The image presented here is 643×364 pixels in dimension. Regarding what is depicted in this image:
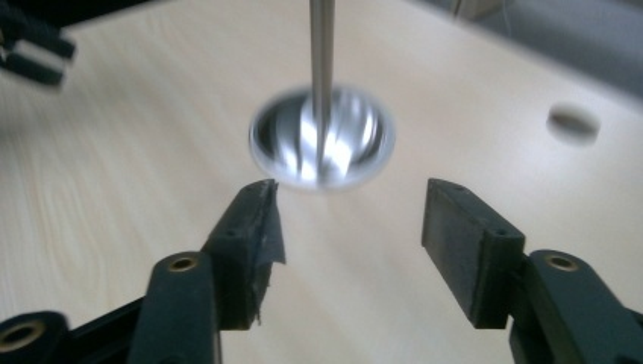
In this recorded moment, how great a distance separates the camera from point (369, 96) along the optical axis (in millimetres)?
369

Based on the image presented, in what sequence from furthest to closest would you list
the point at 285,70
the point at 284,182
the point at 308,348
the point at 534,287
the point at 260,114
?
the point at 285,70 → the point at 260,114 → the point at 284,182 → the point at 308,348 → the point at 534,287

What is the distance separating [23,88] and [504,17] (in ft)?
6.571

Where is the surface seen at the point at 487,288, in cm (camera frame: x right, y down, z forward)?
(3.7, 2.4, 7.2)

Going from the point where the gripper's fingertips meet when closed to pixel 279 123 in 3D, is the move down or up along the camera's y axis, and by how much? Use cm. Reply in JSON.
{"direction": "up", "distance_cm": 6.7}

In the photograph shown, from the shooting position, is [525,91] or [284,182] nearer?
[284,182]

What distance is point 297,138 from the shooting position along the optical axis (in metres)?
0.329

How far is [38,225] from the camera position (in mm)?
276

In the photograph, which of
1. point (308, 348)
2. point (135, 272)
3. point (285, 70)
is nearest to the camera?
point (308, 348)

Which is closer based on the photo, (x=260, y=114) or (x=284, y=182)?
(x=284, y=182)

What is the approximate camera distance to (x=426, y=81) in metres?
0.387

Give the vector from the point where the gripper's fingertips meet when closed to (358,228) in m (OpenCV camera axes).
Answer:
(0.022, 0.032, 0.162)

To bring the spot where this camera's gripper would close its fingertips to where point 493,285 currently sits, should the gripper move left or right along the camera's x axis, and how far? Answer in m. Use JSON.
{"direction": "right", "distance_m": 0.029}

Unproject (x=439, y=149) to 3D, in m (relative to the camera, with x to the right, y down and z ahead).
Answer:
(0.116, -0.032, 0.325)

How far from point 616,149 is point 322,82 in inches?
11.82

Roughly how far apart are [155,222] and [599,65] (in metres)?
1.910

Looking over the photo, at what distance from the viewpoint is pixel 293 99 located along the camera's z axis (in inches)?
14.29

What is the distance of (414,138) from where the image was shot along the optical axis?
334 millimetres

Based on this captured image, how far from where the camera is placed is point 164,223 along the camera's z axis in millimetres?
277

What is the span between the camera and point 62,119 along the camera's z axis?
0.351 metres

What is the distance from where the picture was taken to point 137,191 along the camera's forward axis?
0.296 metres

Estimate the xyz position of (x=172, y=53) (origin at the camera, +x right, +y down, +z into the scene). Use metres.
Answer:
(-0.190, -0.164, 0.420)

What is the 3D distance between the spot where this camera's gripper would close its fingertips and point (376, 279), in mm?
157

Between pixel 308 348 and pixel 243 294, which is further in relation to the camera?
pixel 308 348

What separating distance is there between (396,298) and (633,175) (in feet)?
0.859

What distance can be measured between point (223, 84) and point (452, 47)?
0.294m

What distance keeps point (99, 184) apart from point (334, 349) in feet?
0.828
